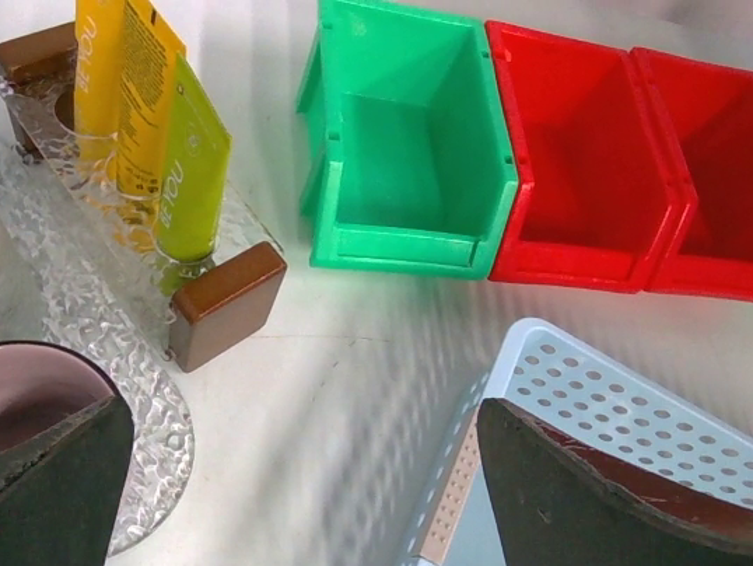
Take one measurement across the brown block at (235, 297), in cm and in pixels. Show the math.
Real span ≈ 7.2 cm
Endpoints: (169, 340), (285, 266)
Span in pixels = √((285 − 169)² + (340 − 266)²) = 138 px
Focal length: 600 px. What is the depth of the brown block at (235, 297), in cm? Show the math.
Depth = focal length × real span ÷ span in pixels = 600 × 7.2 ÷ 138 = 31.3 cm
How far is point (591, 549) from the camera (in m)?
0.09
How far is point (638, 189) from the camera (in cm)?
41.9
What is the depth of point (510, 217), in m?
0.38
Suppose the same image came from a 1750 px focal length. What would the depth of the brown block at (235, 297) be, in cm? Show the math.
Depth = focal length × real span ÷ span in pixels = 1750 × 7.2 ÷ 138 = 91.3 cm
